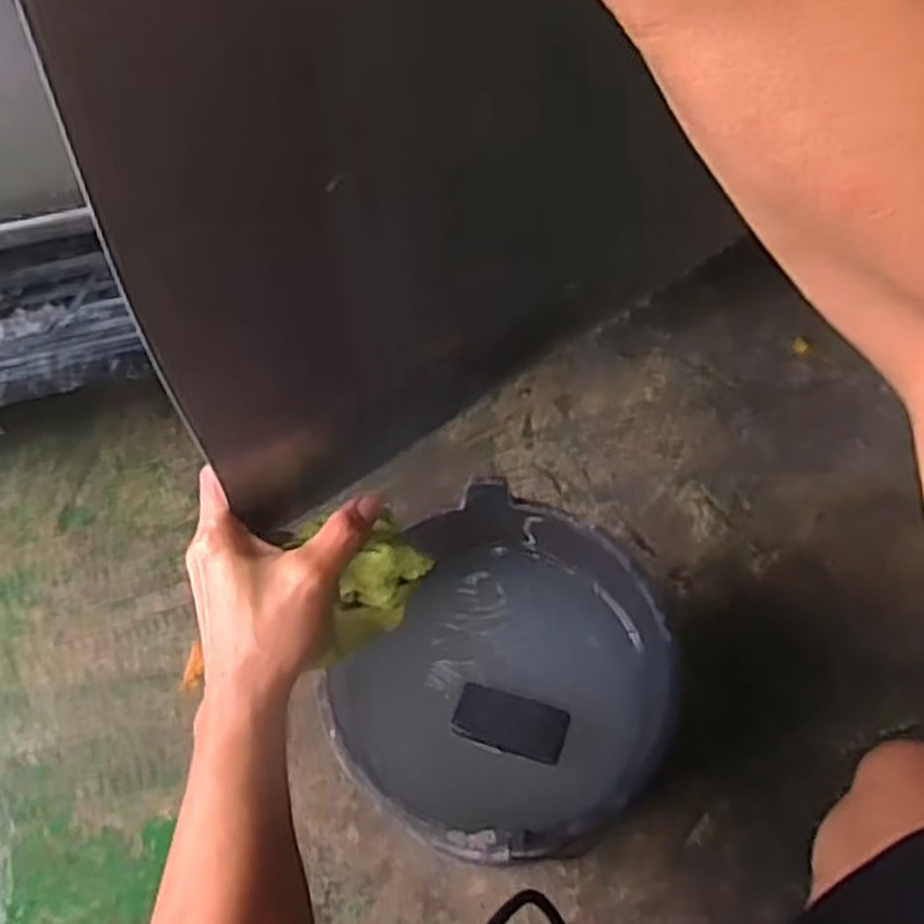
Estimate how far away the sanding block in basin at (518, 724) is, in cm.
78.7
